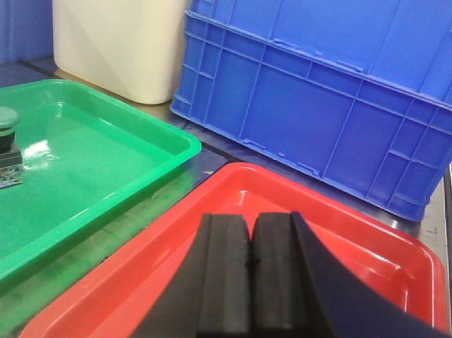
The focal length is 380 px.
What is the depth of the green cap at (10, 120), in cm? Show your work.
Real size ≈ 2.3 cm
Edges: (10, 108), (10, 133)
Size in pixels = 133 - 108 = 25 px
Distance from the camera = focal length · real size / size in pixels = 380 · 2.3 / 25 = 35.0 cm
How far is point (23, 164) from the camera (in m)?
0.42
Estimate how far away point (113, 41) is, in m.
0.58
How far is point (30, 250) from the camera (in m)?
0.28
